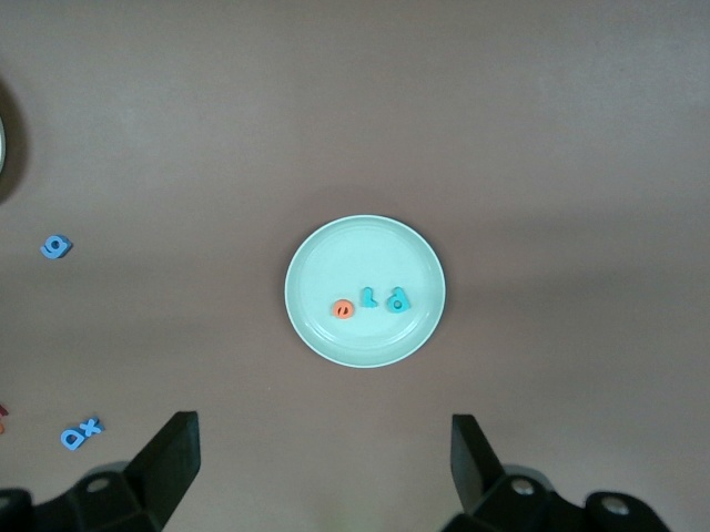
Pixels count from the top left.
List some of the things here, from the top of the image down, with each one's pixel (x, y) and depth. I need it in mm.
1. blue letter: [57, 246], 544 mm
2. light green plate: [362, 290], 552 mm
3. blue letter: [368, 300], 551 mm
4. blue letter: [398, 303], 552 mm
5. blue letter: [91, 426], 607 mm
6. blue letter: [79, 439], 614 mm

